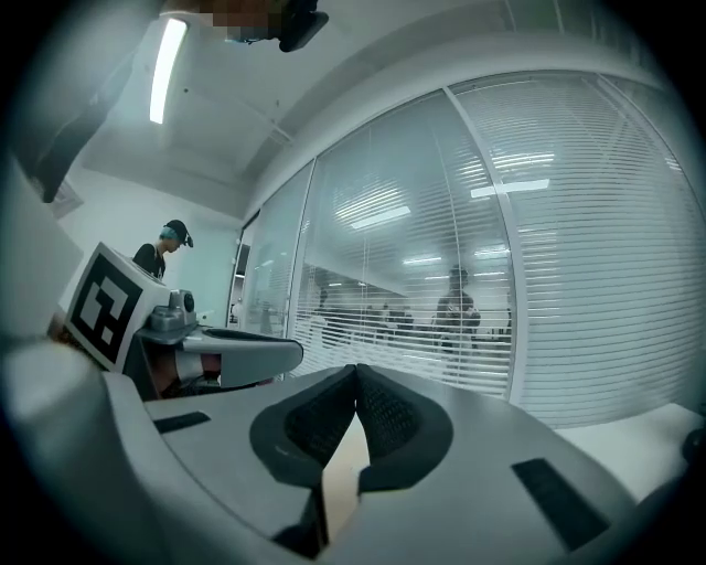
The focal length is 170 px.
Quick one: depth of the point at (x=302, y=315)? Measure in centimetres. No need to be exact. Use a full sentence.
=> From the look of it, the point at (x=302, y=315) is 93 centimeters from the camera.
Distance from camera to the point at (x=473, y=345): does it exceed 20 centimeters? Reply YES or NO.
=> YES.
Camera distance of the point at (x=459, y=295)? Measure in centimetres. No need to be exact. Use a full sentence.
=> The point at (x=459, y=295) sits 47 centimeters from the camera.
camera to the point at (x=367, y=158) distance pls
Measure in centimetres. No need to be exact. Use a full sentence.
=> From the lens, the point at (x=367, y=158) is about 84 centimeters away.
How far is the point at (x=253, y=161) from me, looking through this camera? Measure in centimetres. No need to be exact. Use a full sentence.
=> From the viewpoint of this photo, the point at (x=253, y=161) is 224 centimeters away.
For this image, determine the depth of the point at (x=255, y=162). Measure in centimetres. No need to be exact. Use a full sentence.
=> The point at (x=255, y=162) sits 227 centimeters from the camera.
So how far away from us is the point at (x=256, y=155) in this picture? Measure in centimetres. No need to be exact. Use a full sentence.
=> From where the picture was taken, the point at (x=256, y=155) is about 211 centimeters away.
